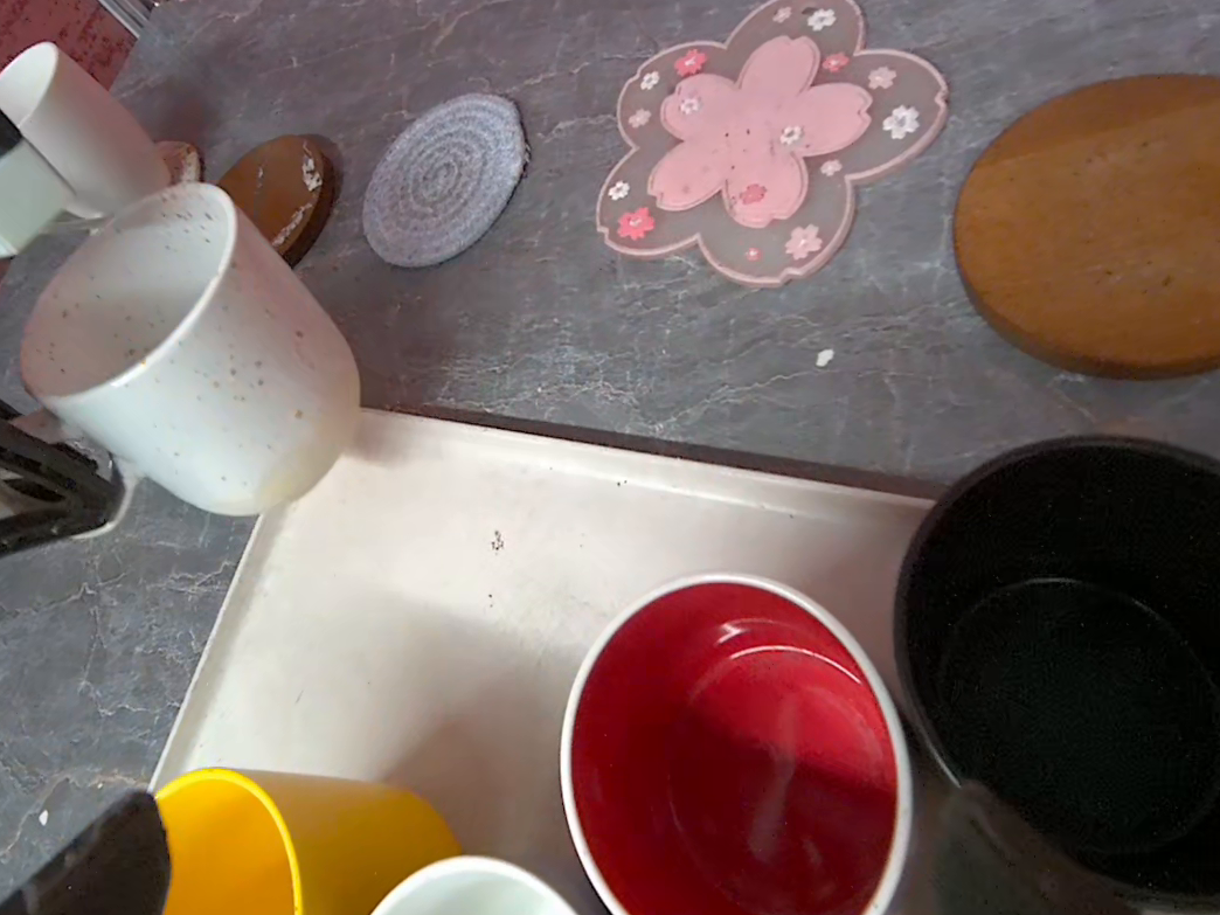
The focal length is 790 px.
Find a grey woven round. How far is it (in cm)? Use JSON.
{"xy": [439, 187], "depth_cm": 44.0}
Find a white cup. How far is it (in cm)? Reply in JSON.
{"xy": [191, 362], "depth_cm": 26.0}
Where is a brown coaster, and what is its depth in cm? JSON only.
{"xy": [1164, 206], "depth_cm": 26.3}
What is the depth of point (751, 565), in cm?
28.3
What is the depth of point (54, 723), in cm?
41.4
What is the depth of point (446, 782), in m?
0.303
